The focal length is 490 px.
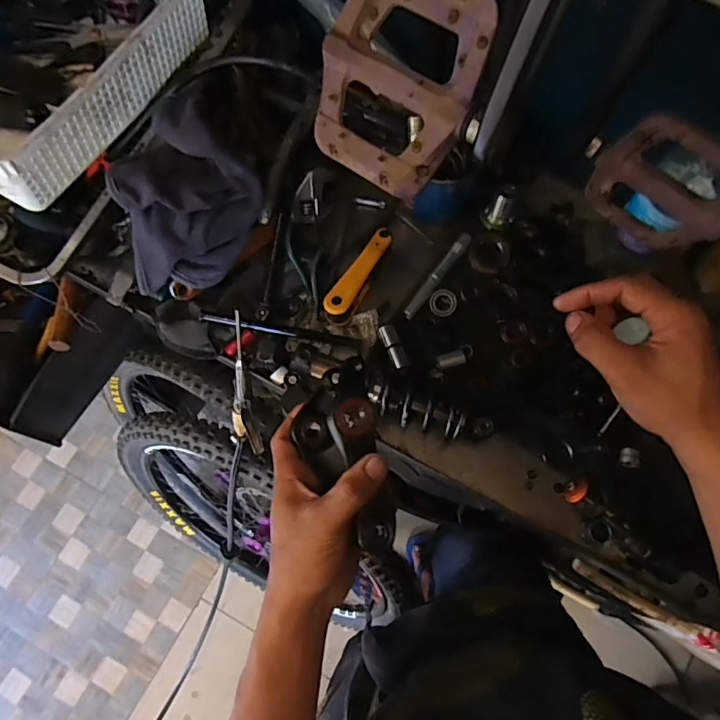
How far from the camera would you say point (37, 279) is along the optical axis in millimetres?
525

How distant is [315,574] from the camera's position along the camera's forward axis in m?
0.321

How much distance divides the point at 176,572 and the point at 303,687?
3.659 ft

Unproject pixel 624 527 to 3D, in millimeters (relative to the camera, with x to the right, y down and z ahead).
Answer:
(285, 181, 502)

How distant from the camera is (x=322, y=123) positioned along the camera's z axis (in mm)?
319

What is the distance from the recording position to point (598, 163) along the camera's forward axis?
355 millimetres

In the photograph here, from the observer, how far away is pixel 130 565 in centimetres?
130.6

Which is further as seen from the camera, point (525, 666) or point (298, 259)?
point (298, 259)

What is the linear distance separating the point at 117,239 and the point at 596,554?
657 mm

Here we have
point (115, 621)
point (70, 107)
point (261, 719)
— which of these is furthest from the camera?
point (115, 621)

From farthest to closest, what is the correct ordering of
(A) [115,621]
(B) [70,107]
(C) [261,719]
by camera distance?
(A) [115,621] → (B) [70,107] → (C) [261,719]

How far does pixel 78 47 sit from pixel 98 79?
120 mm

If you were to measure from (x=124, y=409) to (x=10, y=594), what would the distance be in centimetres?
66.2

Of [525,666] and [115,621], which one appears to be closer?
[525,666]

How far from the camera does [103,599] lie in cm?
128.2

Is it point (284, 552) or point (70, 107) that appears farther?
point (70, 107)

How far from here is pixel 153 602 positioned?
1272mm

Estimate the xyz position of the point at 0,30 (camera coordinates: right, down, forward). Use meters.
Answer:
(-0.393, -0.358, 0.581)

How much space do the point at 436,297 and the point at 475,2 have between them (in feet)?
1.146

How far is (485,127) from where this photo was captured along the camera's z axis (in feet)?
0.877

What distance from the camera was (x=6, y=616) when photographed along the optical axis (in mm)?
1266

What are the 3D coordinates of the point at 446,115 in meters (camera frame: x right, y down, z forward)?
(0.049, -0.135, 0.283)

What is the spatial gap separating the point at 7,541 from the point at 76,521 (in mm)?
182
